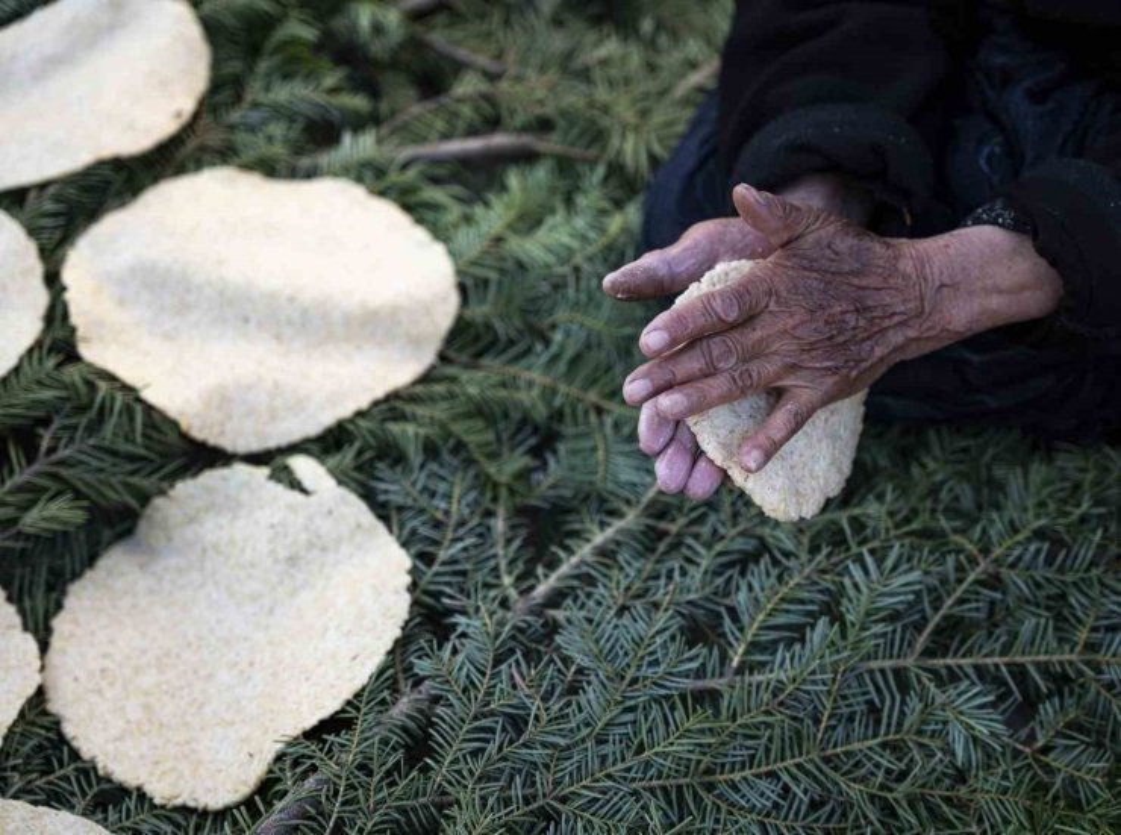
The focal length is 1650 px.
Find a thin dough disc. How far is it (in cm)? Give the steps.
Pixel: (259, 302)
Endpoints: (68, 299), (456, 308)
Size in pixels = sqrt((456 - 68)**2 + (308 - 299)**2) = 388 px
True size ~ 22.5 cm
Depth = focal length * true size / size in pixels = 1650 * 22.5 / 388 = 95.7 cm
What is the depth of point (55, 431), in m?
0.897
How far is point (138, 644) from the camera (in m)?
0.855
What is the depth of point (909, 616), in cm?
87.3
